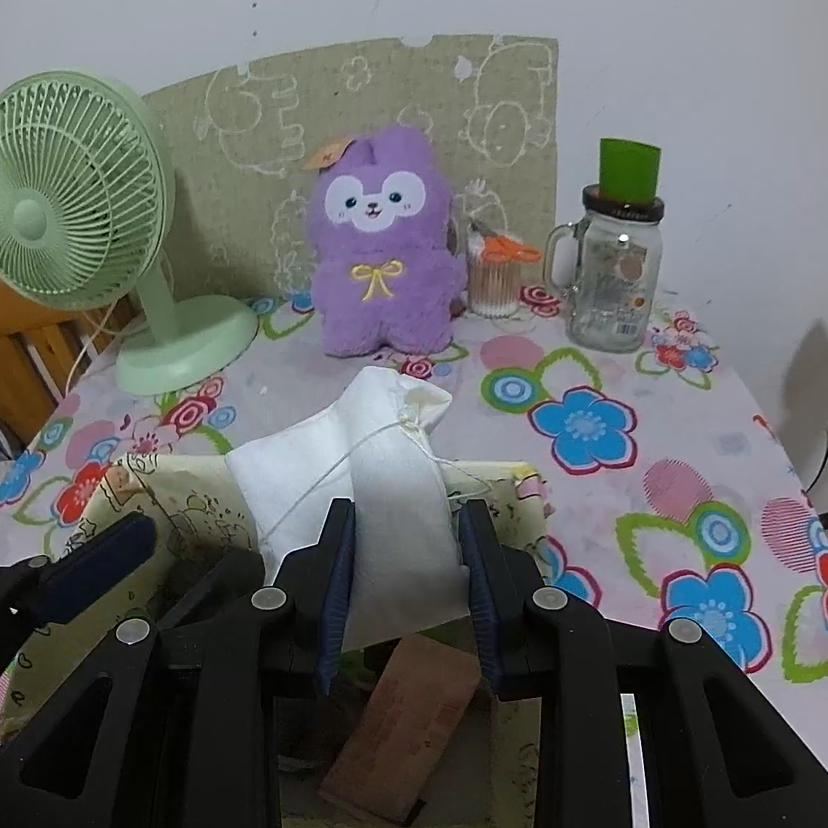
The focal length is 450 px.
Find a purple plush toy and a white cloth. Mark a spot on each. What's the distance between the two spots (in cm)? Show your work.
Purple plush toy: at (388, 280), depth ≈ 36.6 cm
White cloth: at (409, 574), depth ≈ 11.9 cm
Difference across the image ≈ 14.9 cm
Depth difference = 36.6 − 11.9 = 24.7 cm
Total distance = √(difference across the image² + depth difference²) = √(14.9² + 24.7²) = 28.8 cm
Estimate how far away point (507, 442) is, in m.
0.310
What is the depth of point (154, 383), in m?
0.392
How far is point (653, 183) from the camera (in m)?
0.288
